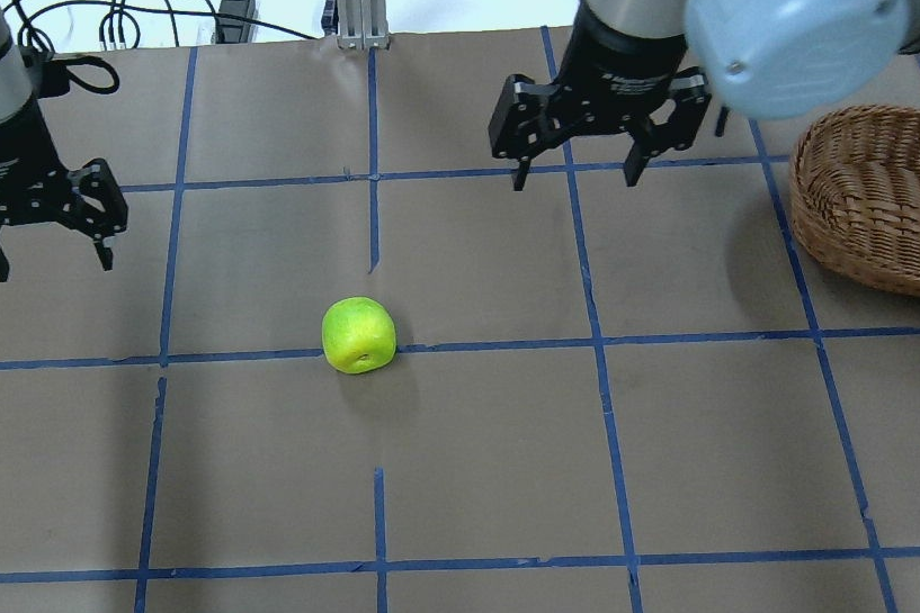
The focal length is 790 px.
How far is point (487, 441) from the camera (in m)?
0.83
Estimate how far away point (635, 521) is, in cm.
79.4
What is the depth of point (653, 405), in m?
0.84
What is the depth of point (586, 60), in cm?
50.0
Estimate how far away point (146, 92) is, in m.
1.06
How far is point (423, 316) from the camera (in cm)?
89.8
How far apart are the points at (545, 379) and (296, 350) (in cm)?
27.8
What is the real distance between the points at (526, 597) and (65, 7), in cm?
111.1
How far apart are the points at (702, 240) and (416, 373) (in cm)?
37.3
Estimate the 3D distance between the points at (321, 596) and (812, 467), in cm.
51.6
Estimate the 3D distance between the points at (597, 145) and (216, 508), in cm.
63.6
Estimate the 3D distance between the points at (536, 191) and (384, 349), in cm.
30.1
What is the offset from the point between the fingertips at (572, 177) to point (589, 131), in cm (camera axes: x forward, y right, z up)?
-6.8, -0.6, 1.8
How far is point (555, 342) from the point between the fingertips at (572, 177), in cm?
27.1
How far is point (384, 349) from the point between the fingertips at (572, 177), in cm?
27.4
